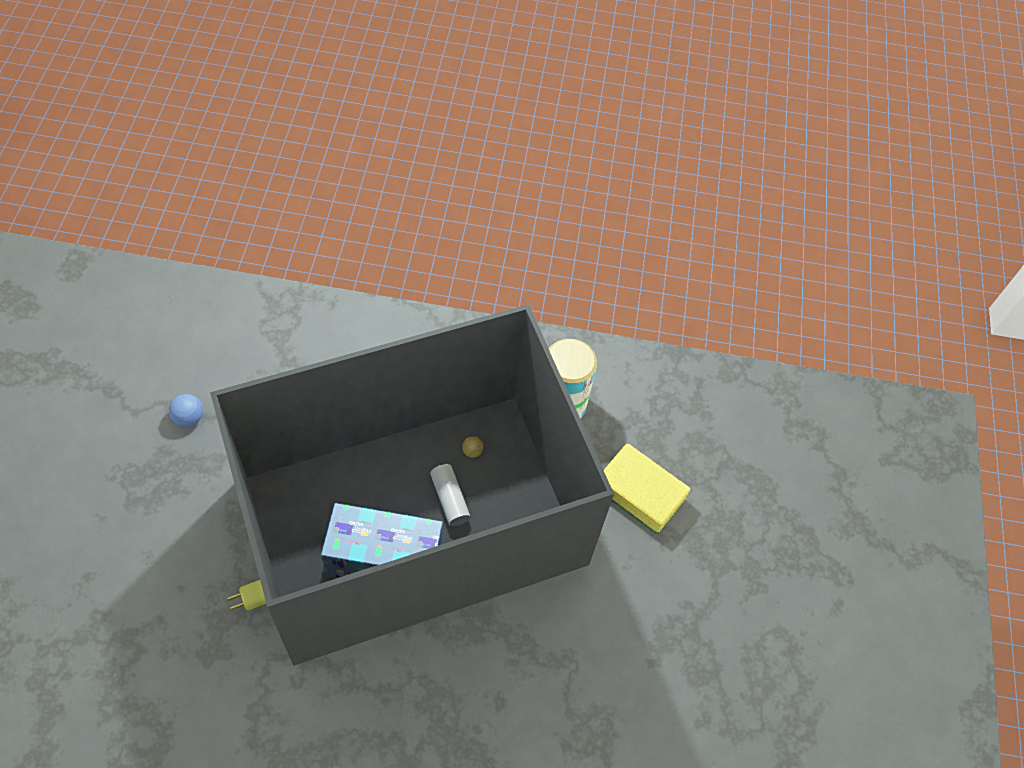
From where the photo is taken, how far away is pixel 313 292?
4.959 feet

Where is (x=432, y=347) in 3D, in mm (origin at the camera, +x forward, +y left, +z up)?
(1251, 94, 43)

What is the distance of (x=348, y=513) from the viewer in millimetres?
1263

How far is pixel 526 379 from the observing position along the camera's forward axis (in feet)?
4.418

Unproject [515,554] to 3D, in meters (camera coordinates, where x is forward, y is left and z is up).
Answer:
(1.193, -0.004, -0.193)

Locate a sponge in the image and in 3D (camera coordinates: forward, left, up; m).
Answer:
(644, 488), at (1.349, -0.169, -0.134)

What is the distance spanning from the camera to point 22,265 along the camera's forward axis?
1505 mm

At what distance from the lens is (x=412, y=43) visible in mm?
2839

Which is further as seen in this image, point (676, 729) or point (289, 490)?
point (289, 490)

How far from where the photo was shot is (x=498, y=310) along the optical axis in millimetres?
2424

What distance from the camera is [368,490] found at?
1360 millimetres

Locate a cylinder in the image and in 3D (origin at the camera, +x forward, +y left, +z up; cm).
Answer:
(450, 495), at (133.2, 7.8, -14.1)

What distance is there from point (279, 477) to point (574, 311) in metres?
1.197

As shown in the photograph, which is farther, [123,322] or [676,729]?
[123,322]

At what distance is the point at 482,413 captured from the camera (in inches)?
56.16

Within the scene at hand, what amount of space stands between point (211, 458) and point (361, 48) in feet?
5.754

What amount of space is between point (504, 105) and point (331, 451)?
160.4cm

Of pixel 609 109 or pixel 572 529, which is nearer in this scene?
pixel 572 529

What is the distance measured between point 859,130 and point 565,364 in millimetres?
1794
